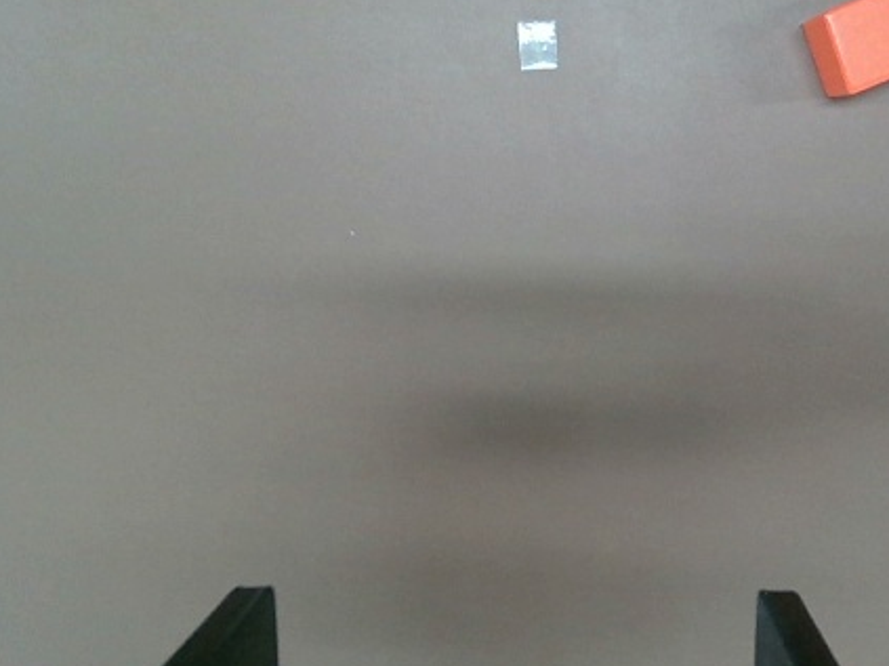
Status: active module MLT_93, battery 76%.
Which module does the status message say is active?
The active module is MLT_93.
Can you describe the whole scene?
The camera looks down at a mostly empty grey surface with soft, blurry shadows across it. An orange-red block is partly cut off at the upper right corner, and a small shiny silver rectangle lies near the top edge. Two dark gripper fingertips poke in from the bottom, with nothing between them.
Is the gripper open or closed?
The gripper is open.
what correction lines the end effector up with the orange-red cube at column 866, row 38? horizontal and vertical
18.1 centimeters right / 18.6 centimeters up
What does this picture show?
It shows a plain grey surface seen from above, with an orange-red block at the top right, a small shiny silver patch near the top, and two dark gripper fingers at the bottom edge.
